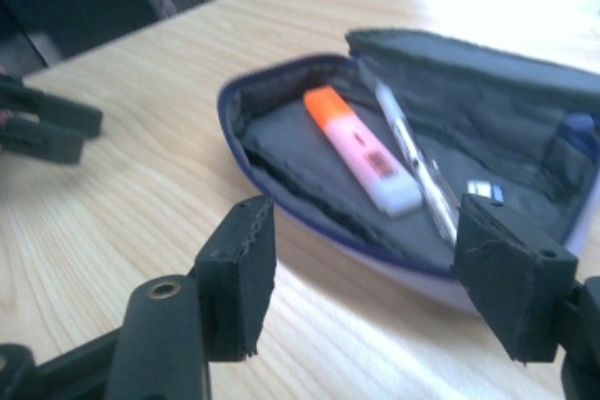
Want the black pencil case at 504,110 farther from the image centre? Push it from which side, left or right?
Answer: Left
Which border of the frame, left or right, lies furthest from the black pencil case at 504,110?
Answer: Left
